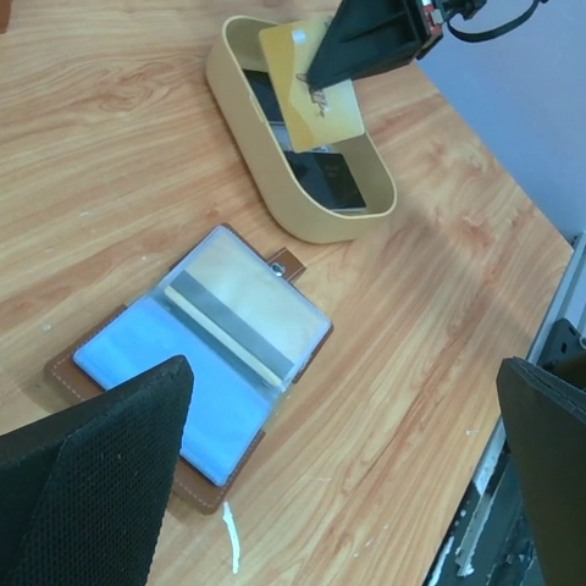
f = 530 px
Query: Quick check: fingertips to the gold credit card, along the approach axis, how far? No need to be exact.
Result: about 26 centimeters
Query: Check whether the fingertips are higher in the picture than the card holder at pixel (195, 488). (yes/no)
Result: yes
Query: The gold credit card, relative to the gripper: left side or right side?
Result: left
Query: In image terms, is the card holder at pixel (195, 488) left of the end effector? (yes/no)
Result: yes
